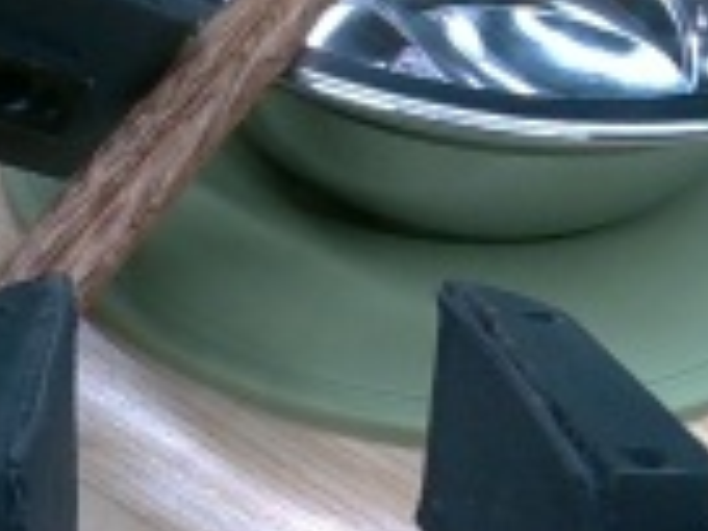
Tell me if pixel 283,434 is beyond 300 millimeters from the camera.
nope
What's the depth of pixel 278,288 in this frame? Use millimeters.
180
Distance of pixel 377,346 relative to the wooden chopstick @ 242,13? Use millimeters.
59
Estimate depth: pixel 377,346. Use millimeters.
174
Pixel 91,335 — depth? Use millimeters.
175
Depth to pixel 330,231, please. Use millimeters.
189
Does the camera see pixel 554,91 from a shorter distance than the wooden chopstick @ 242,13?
nope
